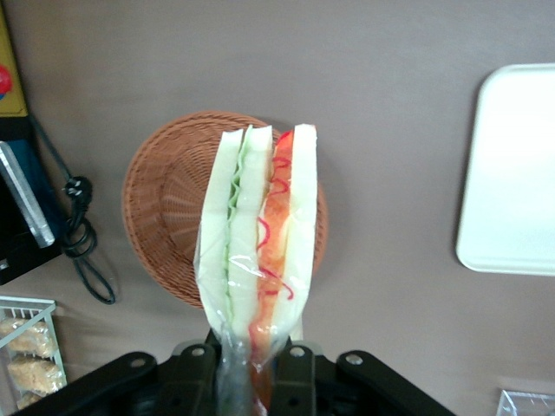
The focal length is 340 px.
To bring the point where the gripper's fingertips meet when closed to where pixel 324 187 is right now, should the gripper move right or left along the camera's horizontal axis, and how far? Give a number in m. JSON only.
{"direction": "right", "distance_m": 0.076}

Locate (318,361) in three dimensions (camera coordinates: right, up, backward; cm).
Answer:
(1.3, -4.9, -11.0)

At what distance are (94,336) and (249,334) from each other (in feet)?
2.13

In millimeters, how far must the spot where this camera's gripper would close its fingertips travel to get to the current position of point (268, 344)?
44

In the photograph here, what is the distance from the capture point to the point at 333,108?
0.45 m

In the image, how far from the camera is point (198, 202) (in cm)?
50.6

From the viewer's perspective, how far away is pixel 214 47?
0.45 meters

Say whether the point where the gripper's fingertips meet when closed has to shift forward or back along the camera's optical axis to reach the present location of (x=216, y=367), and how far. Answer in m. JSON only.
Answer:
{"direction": "back", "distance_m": 0.042}

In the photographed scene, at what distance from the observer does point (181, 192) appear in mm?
506

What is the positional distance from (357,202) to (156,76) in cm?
33.6

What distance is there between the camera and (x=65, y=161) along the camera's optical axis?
0.54 meters

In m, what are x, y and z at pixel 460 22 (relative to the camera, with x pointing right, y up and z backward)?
(0.213, 0.224, -0.395)

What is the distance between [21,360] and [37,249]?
0.28m

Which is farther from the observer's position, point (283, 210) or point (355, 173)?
point (355, 173)

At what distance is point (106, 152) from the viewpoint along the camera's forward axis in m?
0.52

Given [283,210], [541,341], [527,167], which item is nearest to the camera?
[283,210]

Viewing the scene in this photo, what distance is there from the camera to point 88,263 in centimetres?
58.9

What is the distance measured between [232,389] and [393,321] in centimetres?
46.2

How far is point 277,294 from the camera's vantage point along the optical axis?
130 mm

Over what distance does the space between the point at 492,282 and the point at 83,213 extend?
2.094ft

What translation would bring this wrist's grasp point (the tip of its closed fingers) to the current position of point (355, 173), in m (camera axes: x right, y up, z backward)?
(0.118, 0.107, -0.304)

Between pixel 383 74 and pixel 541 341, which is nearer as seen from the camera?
pixel 383 74

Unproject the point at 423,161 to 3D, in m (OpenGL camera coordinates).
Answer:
(0.192, 0.068, -0.448)

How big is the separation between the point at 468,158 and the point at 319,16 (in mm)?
263

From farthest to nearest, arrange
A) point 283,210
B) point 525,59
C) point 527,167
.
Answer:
point 527,167, point 525,59, point 283,210

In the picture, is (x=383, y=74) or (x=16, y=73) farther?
(x=16, y=73)

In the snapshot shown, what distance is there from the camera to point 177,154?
0.48 m
